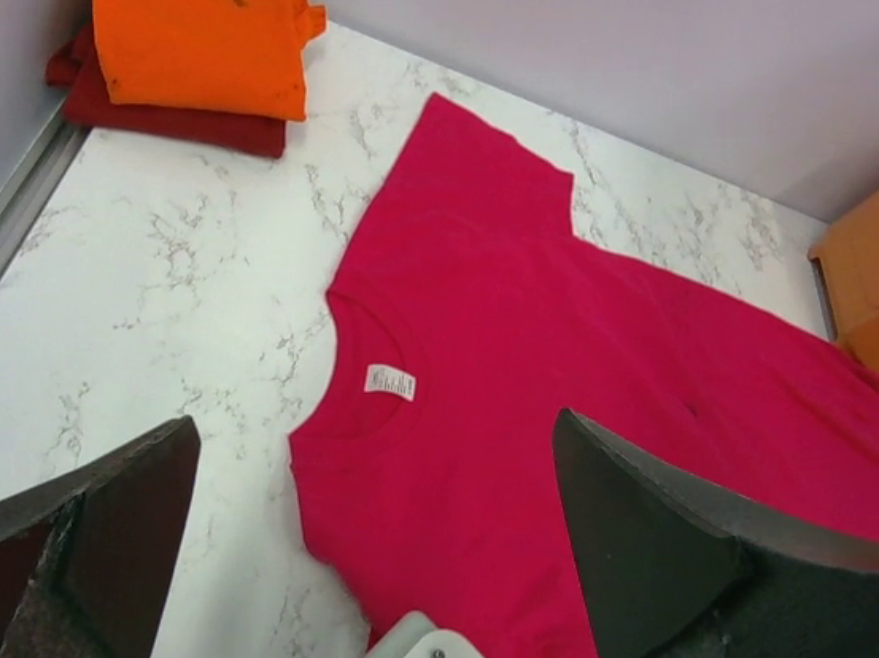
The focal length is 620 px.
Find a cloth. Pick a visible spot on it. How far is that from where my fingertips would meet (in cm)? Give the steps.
Where the fingertips would meet: at (371, 432), depth ~ 14.9 cm
Cloth: at (188, 37), depth ~ 53.5 cm
Ahead = object depth - fingertip depth = 53.5 - 14.9 = 38.6 cm
Right of the fingertips ~ -16.3 cm
Down from the fingertips ~ -29.3 cm
Straight-line distance = sqrt(ahead**2 + right**2 + down**2) = sqrt(38.6**2 + (-16.3)**2 + (-29.3)**2) = 51.1 cm
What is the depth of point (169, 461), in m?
0.13
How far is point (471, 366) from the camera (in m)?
0.55
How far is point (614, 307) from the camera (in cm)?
64.1
